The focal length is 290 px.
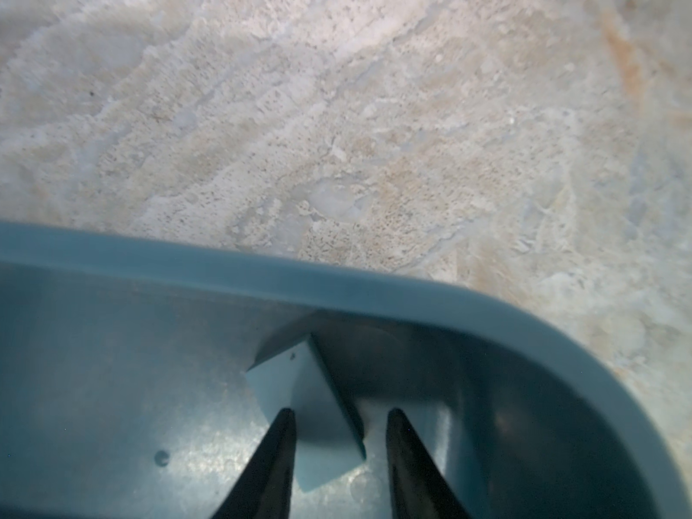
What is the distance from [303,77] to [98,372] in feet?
0.410

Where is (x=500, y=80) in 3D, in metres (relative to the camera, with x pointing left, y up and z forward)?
(-0.054, 0.059, 0.103)

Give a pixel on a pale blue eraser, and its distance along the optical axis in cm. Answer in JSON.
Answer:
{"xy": [278, 381], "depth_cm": 9.7}

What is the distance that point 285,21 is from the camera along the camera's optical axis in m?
0.102

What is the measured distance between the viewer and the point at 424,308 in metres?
0.041

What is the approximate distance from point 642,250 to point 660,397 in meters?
0.052

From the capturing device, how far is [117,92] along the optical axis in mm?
104

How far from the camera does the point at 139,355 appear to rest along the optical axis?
0.347 ft

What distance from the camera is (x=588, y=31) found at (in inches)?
4.01

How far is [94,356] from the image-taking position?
106mm

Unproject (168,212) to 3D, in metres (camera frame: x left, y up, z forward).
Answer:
(0.065, 0.016, 0.106)

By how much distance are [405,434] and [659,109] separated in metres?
0.135

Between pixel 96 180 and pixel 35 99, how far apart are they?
1.37 inches

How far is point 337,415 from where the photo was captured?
0.321 feet

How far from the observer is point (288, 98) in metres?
0.104
